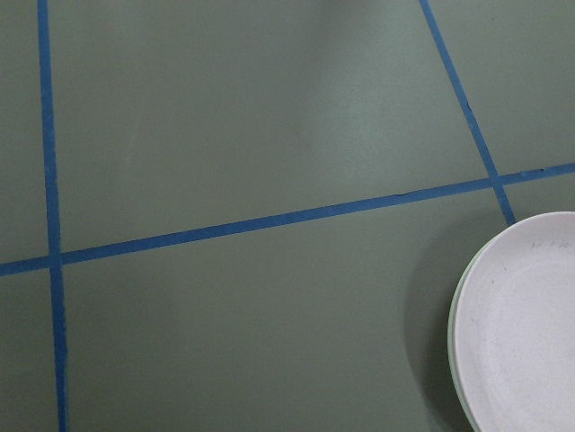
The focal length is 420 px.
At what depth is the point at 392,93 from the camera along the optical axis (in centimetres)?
42.2

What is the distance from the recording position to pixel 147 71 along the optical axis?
1.321ft

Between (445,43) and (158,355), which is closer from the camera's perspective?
(158,355)

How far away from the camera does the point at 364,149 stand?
0.400 meters

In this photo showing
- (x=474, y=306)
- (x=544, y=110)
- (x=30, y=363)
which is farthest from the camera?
(x=544, y=110)

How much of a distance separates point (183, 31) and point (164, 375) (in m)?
0.324

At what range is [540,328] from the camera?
35.9cm

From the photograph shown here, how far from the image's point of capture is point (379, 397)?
335 mm

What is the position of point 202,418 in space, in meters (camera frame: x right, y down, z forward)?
(-0.065, 0.152, 0.319)

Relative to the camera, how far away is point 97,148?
0.375 meters

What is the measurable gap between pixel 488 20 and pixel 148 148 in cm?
39.2

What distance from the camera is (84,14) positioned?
415 mm

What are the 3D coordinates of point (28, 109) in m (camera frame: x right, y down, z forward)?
(-0.237, -0.099, 0.380)

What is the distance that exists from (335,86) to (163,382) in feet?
1.019

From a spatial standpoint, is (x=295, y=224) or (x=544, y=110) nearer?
(x=295, y=224)

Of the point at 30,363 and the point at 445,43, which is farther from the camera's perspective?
the point at 445,43

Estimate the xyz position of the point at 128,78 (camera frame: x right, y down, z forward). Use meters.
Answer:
(-0.152, -0.133, 0.398)

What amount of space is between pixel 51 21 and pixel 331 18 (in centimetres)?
28.2

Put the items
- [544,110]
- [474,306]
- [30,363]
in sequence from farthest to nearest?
[544,110] → [474,306] → [30,363]

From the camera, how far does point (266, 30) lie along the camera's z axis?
1.412 feet

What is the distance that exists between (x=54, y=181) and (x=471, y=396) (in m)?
0.386

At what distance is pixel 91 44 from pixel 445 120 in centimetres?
35.6

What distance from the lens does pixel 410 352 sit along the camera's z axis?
34.7cm
